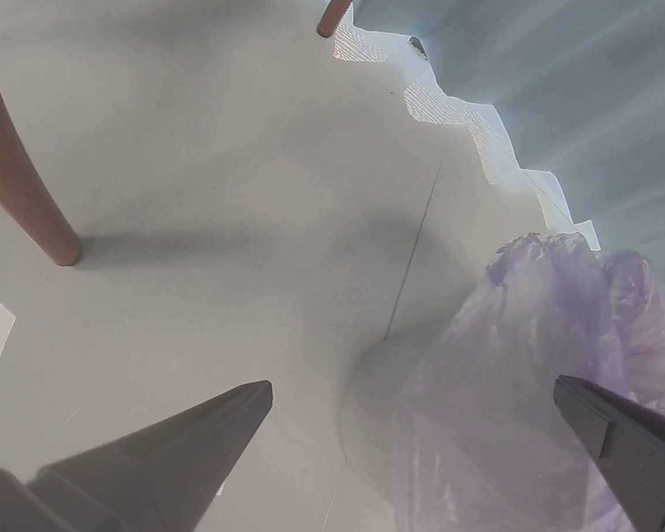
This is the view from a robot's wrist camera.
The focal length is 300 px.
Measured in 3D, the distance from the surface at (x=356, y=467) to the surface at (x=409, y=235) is 27.3 centimeters.
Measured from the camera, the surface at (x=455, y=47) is 37.6 centimeters away.
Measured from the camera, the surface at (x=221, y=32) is 32.0 centimeters away.
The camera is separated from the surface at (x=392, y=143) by 39.2 centimeters.
